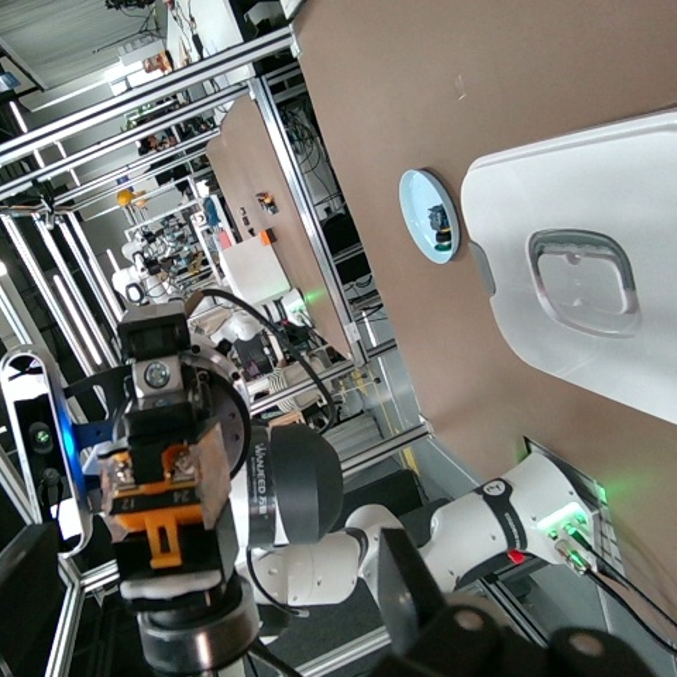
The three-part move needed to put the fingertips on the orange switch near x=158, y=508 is two centimetres to the left, zero centimetres up and one centimetre forward.
